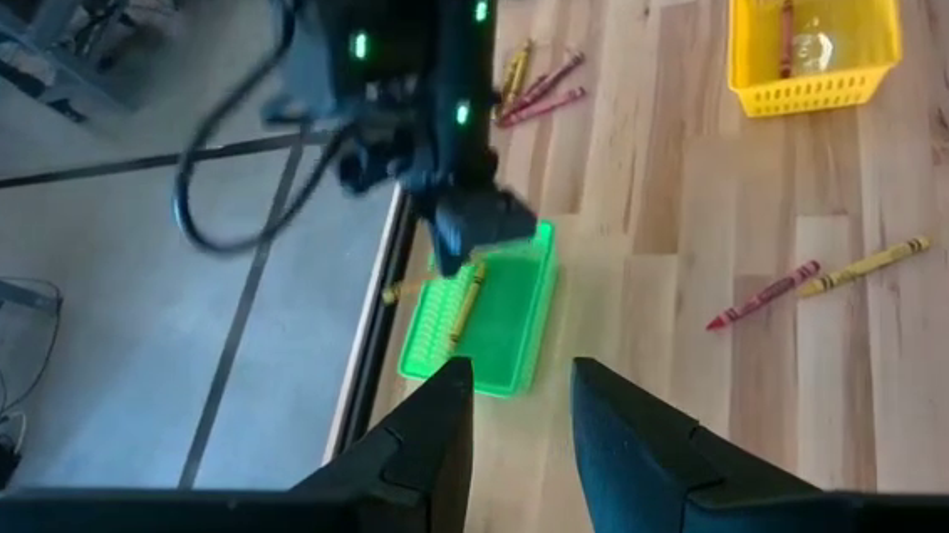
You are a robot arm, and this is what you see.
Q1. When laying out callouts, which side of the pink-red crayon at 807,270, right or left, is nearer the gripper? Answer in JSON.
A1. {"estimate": "left"}

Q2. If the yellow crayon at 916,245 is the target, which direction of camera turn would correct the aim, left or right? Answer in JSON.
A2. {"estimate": "right"}

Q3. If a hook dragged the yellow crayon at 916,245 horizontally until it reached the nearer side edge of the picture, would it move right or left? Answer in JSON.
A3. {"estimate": "right"}

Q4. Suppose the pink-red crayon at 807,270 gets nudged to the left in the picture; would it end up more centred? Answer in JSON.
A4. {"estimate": "yes"}

